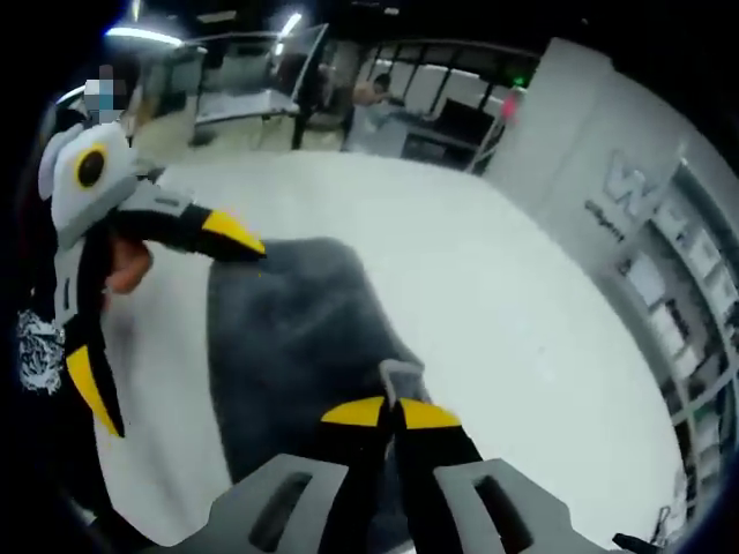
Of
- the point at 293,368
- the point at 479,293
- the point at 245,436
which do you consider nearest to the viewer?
the point at 245,436

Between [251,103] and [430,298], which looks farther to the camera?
[251,103]

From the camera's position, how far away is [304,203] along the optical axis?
0.397 metres

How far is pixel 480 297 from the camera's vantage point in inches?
14.25

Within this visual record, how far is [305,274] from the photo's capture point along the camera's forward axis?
25.8 cm

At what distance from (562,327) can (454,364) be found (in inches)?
11.73

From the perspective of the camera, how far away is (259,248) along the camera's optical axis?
0.458ft

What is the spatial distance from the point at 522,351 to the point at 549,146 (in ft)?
7.991

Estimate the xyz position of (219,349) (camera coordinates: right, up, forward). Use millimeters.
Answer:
(-150, -57, 182)

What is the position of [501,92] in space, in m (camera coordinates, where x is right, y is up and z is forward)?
(1.668, 2.745, 2.356)

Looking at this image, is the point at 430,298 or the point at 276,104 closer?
the point at 430,298

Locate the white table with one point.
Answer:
(508, 300)

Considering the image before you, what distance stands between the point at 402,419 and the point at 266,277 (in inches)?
8.29

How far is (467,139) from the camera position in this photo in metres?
2.275

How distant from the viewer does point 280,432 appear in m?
0.151

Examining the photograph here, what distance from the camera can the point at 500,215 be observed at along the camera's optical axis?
2.258ft

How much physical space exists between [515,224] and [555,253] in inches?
6.87

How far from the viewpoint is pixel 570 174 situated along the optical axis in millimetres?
1615
